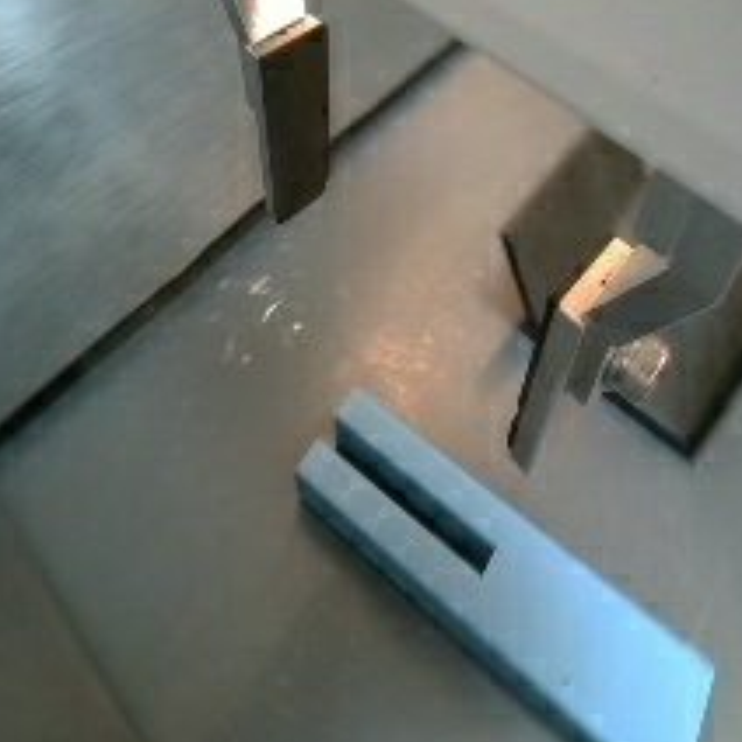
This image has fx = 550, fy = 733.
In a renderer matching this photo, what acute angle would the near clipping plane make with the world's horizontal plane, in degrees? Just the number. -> 40
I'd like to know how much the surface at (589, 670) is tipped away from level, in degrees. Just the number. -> 0
